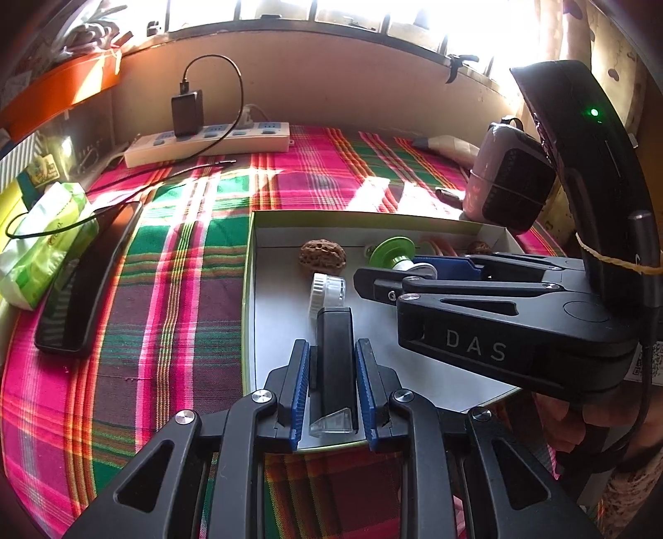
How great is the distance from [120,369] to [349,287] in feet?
0.547

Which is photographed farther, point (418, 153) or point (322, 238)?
point (418, 153)

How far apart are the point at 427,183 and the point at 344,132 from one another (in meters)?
0.199

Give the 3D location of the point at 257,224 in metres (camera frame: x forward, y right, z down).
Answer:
(0.172, -0.052, -0.041)

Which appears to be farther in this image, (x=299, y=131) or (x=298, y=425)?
(x=299, y=131)

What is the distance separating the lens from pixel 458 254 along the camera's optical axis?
21.3 centimetres

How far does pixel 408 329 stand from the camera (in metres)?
0.081

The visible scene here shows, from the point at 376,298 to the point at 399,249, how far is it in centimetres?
4.3

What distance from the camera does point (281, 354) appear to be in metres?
0.140

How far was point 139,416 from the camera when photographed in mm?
98

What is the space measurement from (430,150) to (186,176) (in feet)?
1.387

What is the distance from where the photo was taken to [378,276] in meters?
0.137

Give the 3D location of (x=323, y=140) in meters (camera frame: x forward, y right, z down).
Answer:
(0.371, -0.013, -0.230)

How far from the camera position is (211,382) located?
123mm

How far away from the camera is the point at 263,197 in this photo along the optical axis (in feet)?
0.766

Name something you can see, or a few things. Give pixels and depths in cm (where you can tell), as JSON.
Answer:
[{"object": "plaid cloth", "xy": [174, 299], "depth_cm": 15.2}, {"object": "small white bottle", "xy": [327, 290], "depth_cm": 14.2}, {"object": "walnut", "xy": [323, 256], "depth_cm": 16.0}, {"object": "dark phone", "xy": [85, 278]}, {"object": "clear cap", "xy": [335, 422]}, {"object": "shallow white tray", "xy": [414, 373], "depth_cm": 14.4}]

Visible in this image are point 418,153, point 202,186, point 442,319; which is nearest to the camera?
point 442,319

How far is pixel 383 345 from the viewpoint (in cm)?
15.4
